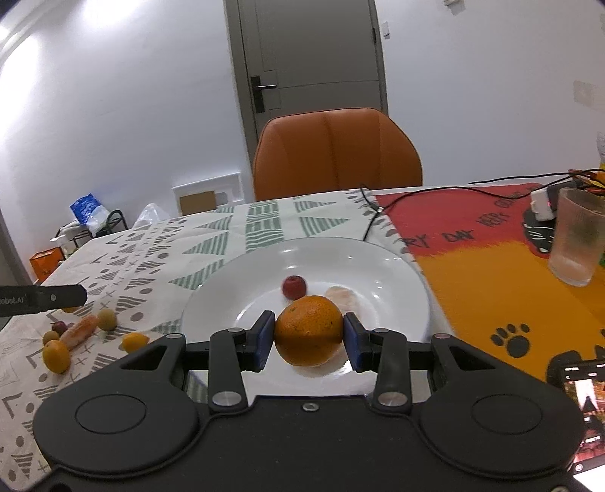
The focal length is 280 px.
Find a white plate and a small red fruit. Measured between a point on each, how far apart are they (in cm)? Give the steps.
White plate: at (378, 261), depth ≈ 26.7 cm
Small red fruit: at (294, 287), depth ≈ 27.0 cm
Difference across the image ≈ 8.5 cm
Depth difference = 27.0 − 26.7 = 0.3 cm
Distance = √(difference across the image² + depth difference²) = √(8.5² + 0.3²) = 8.5 cm
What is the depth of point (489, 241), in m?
0.339
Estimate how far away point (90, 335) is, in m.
0.256
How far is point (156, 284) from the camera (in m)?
0.331
